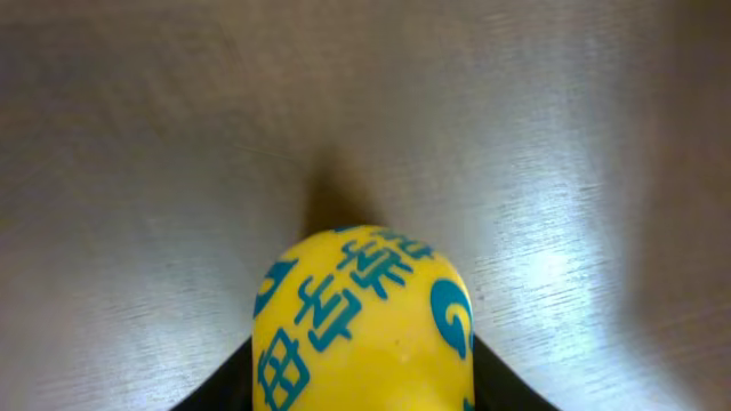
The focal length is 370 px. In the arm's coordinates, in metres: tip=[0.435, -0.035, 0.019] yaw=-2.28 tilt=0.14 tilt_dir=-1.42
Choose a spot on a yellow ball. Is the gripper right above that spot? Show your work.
Yellow ball: at (361, 346)
Going straight down, the gripper lands at: (356, 284)
Gap right in the image ≈ -0.002 m
Gap up in the image ≈ 0.024 m (measured in the arm's xy plane; from this camera angle, the point appears below the landing spot)
Image right, in the arm's axes = (cos(yaw), sin(yaw)) = (cos(-2.28), sin(-2.28)) = (-0.651, -0.759)
Image up, in the arm's axes = (-sin(yaw), cos(yaw)) = (0.759, -0.651)
Move = gap right * image right + gap up * image up = -0.002 * (-0.651, -0.759) + 0.024 * (0.759, -0.651) = (0.020, -0.014) m
Target = tip + move = (0.435, -0.035) + (0.020, -0.014) = (0.455, -0.049) m
Distance to move = sqrt(0.020^2 + (-0.014)^2) = 0.024 m
Lined up (within 0.02 m)? 0.024 >= 0.02, so no
